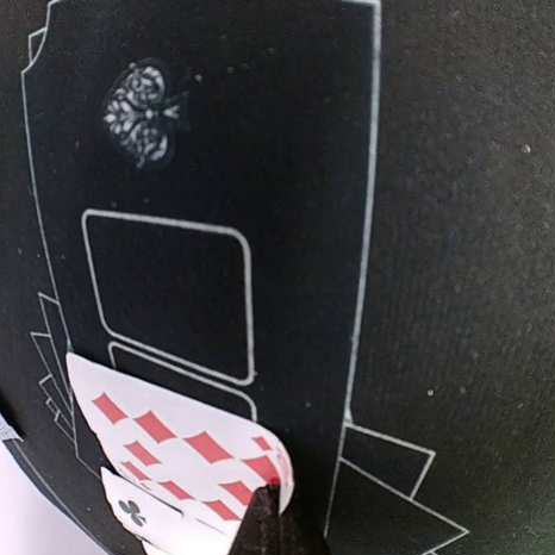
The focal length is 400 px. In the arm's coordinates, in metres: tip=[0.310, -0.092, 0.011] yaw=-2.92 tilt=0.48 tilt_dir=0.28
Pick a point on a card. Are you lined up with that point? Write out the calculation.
Card: pixel (195, 455)
Going straight down, the gripper lands at: (282, 498)
Gap right in the image ≈ -0.026 m
Gap up in the image ≈ 0.005 m
Image right, in the arm's axes = (cos(yaw), sin(yaw)) = (cos(-2.92), sin(-2.92)) = (-0.976, -0.220)
Image up, in the arm's axes = (-sin(yaw), cos(yaw)) = (0.220, -0.976)
Move = gap right · image right + gap up · image up = -0.026 · (-0.976, -0.220) + 0.005 · (0.220, -0.976) = (0.026, 0.001) m
New position = tip + move = (0.310, -0.092) + (0.026, 0.001) = (0.336, -0.091) m
Length of the move = √(0.026² + 0.001²) = 0.026 m
Lined up (within 0.02 m)? 0.026 ≥ 0.02, so no
